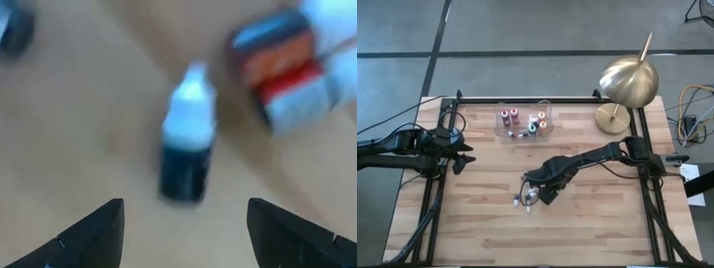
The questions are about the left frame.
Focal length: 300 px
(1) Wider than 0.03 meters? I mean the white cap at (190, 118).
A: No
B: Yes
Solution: A
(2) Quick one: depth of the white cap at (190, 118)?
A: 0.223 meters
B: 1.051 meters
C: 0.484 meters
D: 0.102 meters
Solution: D
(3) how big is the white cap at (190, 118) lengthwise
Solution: 0.030 meters
